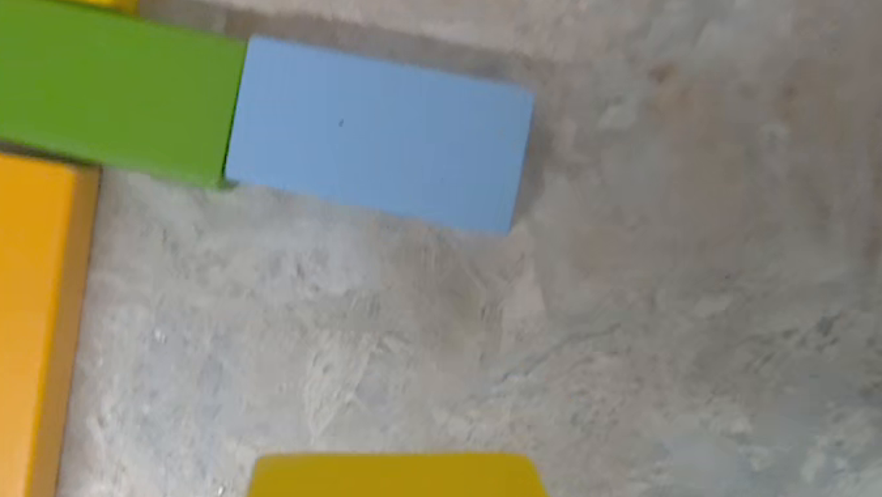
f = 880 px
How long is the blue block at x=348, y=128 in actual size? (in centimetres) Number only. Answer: 6.1
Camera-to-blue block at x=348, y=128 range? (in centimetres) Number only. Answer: 18.4
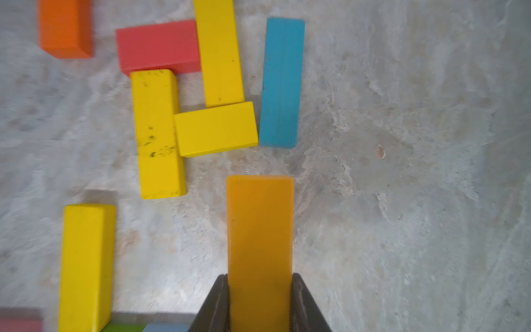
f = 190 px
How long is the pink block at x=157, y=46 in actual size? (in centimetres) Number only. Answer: 6.1
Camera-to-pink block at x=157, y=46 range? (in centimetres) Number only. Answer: 14.5
